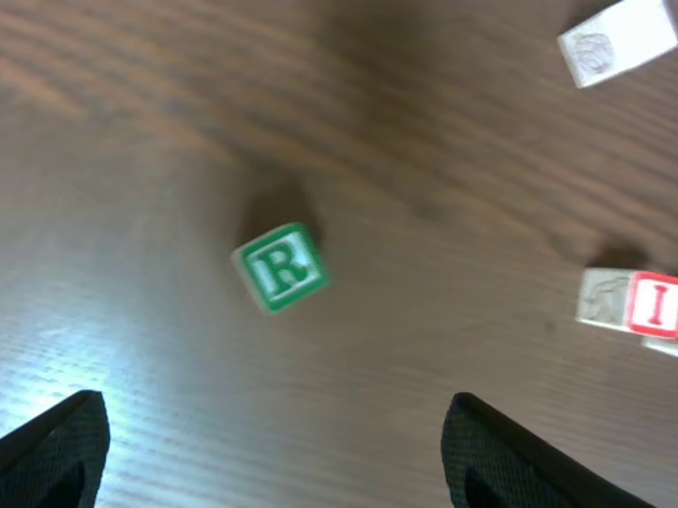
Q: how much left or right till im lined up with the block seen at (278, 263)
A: Right 0.3 centimeters.
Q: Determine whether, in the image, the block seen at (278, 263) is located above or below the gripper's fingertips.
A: Above.
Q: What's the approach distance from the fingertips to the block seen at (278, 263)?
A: 10.0 centimeters.
